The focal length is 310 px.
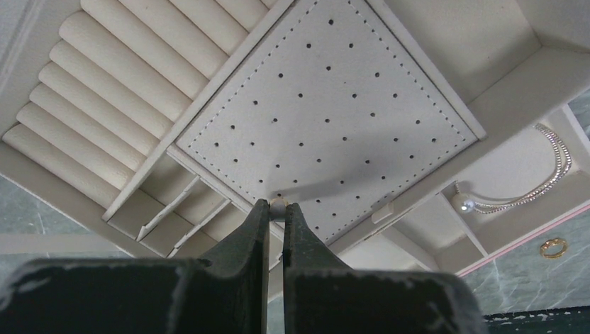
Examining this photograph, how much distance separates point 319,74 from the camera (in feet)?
0.419

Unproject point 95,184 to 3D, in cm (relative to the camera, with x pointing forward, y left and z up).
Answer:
(16.3, 10.7, -0.9)

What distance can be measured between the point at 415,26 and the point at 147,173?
5.89 inches

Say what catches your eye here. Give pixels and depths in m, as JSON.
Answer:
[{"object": "tiny pearl stud earring", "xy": [279, 206], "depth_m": 0.132}]

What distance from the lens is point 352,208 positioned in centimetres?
15.8

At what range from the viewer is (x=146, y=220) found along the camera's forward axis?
0.590 feet

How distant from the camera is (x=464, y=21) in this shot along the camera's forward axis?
14.4 centimetres

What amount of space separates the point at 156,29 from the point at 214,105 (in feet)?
0.128

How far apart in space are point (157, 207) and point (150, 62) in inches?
3.86

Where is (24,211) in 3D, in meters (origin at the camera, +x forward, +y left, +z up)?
(0.265, 0.238, -0.039)

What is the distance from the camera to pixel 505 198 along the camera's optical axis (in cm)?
23.2

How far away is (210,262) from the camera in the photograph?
75 millimetres

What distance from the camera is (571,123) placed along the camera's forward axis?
17.6 centimetres

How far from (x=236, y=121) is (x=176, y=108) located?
0.030 meters

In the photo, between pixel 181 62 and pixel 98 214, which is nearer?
pixel 181 62

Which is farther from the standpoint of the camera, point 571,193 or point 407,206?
point 571,193

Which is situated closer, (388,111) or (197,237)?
(388,111)

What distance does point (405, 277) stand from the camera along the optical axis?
0.033 meters
